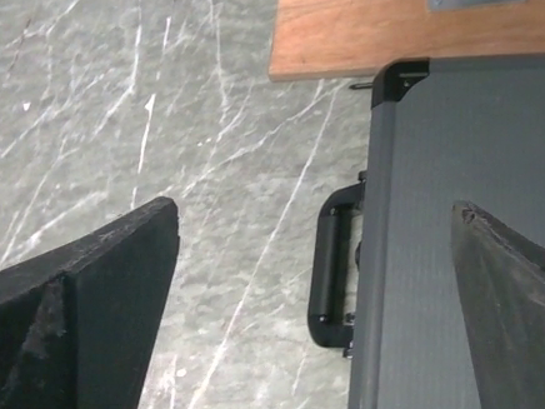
Distance from the jaw tips to the case at (x=529, y=207) along the approach axis in millimeters? Number only. 125
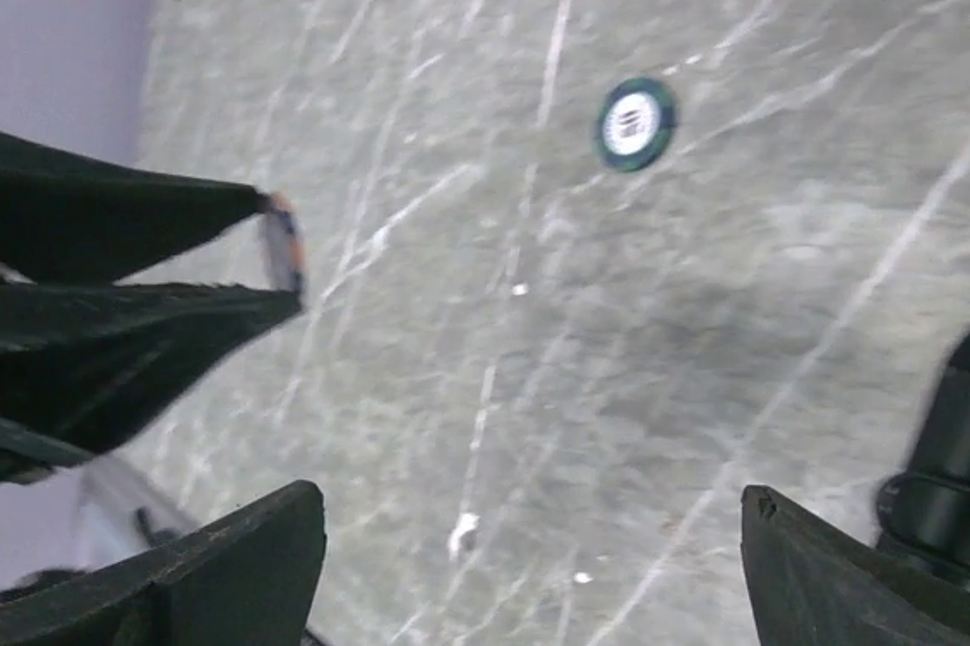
Distance from the jaw tips to the case handle at (x=957, y=437) along the approach axis in millimeters? Number only. 56
